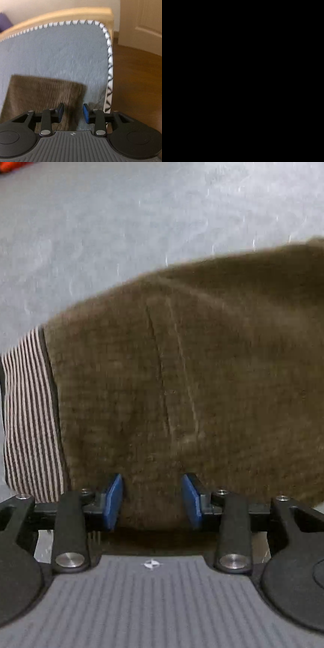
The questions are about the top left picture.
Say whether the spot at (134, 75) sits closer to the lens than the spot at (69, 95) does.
no
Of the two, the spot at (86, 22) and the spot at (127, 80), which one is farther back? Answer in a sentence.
Between the spot at (86, 22) and the spot at (127, 80), the greater distance from the camera belongs to the spot at (127, 80).
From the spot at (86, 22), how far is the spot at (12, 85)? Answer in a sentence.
The segment joining the spot at (86, 22) and the spot at (12, 85) has a length of 344 millimetres.
